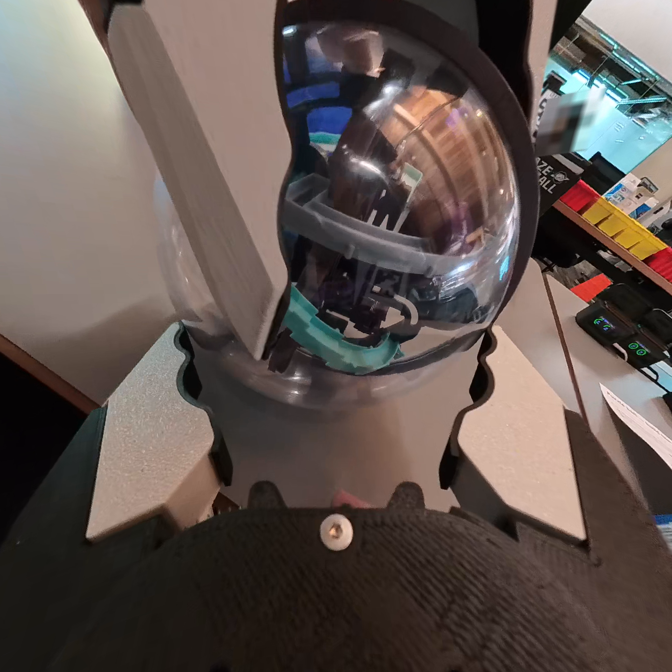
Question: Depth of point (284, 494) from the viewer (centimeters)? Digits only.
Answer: 14.9

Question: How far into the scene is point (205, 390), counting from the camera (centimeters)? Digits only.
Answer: 16.2

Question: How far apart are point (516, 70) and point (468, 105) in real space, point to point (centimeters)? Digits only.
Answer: 2.1

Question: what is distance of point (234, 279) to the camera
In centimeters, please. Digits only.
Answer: 6.3

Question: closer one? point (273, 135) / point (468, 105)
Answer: point (273, 135)

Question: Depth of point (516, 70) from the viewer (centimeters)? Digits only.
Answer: 9.3

